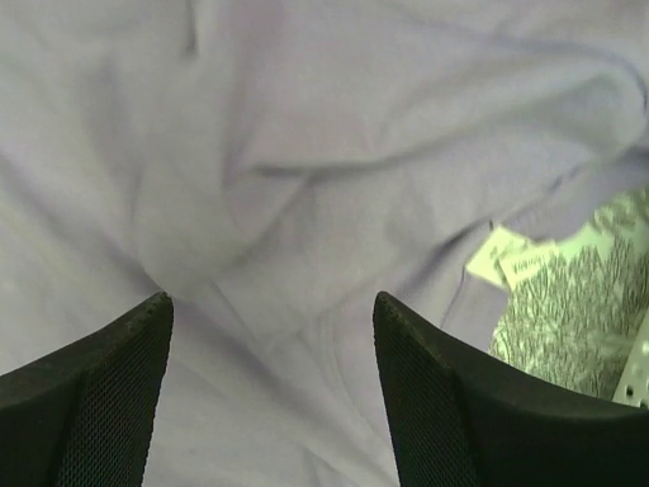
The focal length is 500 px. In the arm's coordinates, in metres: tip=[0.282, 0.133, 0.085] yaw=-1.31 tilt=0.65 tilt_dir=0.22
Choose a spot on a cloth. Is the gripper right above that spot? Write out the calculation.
Cloth: at (273, 127)
Spot straight below the gripper: (268, 247)
Offset right in the image ≈ 0.002 m
Offset up in the image ≈ 0.052 m
Image right, in the arm's axes = (cos(yaw), sin(yaw)) = (cos(-1.31), sin(-1.31)) = (0.258, -0.966)
Image up, in the arm's axes = (-sin(yaw), cos(yaw)) = (0.966, 0.258)
Move = offset right · image right + offset up · image up = 0.002 · (0.258, -0.966) + 0.052 · (0.966, 0.258) = (0.051, 0.011) m
Goal = tip + move = (0.282, 0.133) + (0.051, 0.011) = (0.333, 0.144) m
Distance to move = √(0.051² + 0.011²) = 0.052 m
Lined up (within 0.02 m)? 0.052 ≥ 0.02, so no
